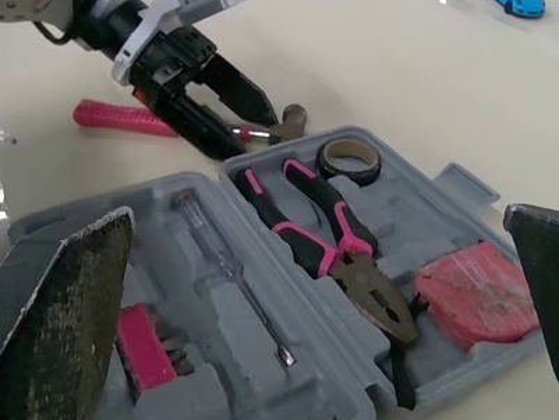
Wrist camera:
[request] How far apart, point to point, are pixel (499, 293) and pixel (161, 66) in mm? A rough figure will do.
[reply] around 244 millimetres
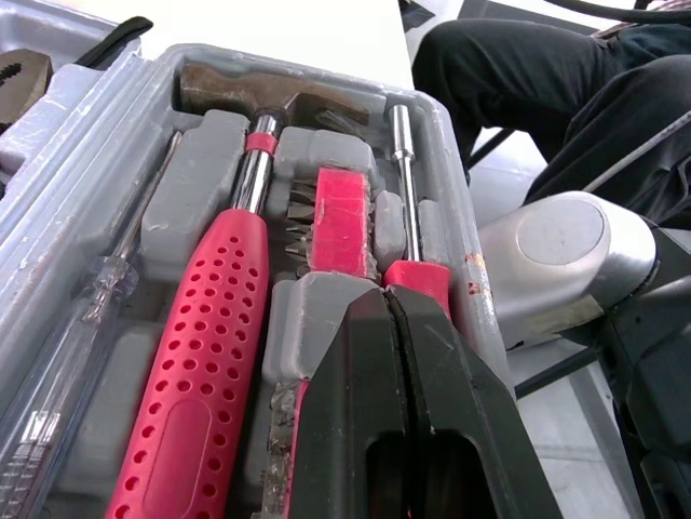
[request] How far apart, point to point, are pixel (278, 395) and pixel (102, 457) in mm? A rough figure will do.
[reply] around 36 millimetres
